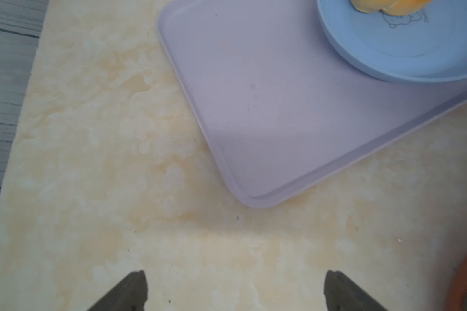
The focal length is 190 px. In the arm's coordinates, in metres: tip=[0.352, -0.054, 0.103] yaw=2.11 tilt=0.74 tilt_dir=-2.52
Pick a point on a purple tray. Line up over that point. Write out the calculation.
Purple tray: at (260, 104)
Where the gripper would land: (235, 249)
Error right in the image ≈ 0.030 m
Error up in the image ≈ 0.136 m
Image right, in the arm's axes = (cos(yaw), sin(yaw)) = (cos(2.11), sin(2.11)) = (-0.513, 0.858)
Image up, in the arm's axes = (-sin(yaw), cos(yaw)) = (-0.858, -0.513)
Move = error right · image right + error up · image up = 0.030 · (-0.513, 0.858) + 0.136 · (-0.858, -0.513) = (-0.132, -0.044) m
Target = tip + move = (0.352, -0.054) + (-0.132, -0.044) = (0.220, -0.098) m
Distance to move = √((-0.132)² + (-0.044)²) = 0.139 m
Lined up already (within 0.02 m)? 0.139 ≥ 0.02, so no
